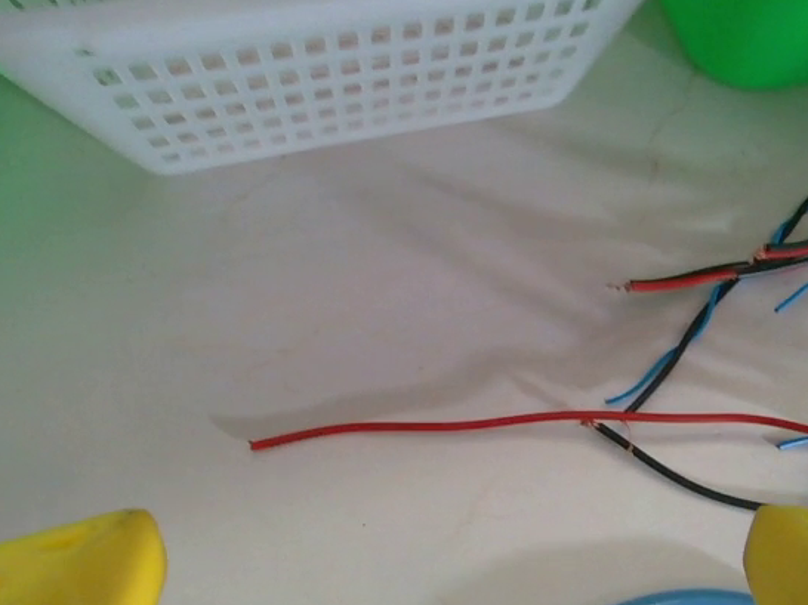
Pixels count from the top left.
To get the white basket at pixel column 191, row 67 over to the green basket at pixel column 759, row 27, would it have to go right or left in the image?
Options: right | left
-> right
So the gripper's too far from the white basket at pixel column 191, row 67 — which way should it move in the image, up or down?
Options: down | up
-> up
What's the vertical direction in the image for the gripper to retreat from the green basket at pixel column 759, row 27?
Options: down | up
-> down
